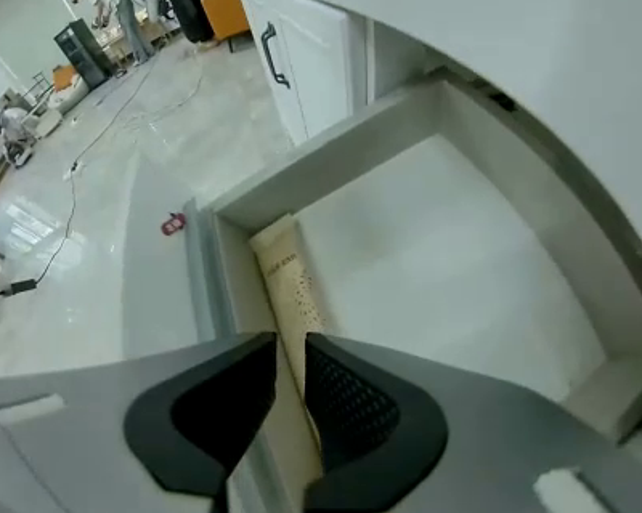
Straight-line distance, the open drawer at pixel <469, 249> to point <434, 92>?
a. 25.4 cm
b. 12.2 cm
b.
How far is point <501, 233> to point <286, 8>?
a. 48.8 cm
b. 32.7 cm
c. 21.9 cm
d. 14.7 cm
b.
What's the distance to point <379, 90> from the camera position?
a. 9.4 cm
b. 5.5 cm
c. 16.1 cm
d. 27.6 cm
c.
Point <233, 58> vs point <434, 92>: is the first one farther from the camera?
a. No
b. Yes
b.
